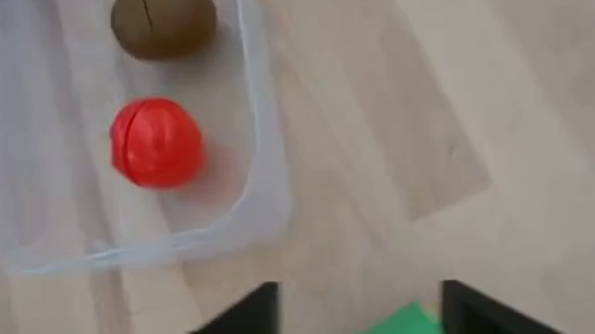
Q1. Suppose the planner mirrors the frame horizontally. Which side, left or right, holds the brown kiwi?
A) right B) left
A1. A) right

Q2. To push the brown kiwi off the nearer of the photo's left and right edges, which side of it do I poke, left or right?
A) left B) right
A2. B) right

